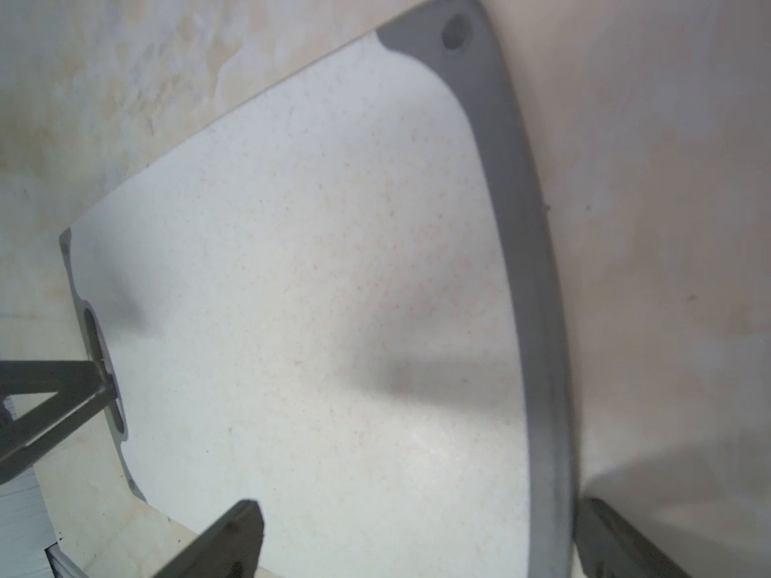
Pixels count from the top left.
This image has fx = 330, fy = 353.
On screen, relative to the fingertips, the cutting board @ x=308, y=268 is higher.
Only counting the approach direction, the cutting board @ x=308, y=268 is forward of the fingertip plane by 5.4 cm.
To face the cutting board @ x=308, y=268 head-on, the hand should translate 4.2 cm left and 4.4 cm up.
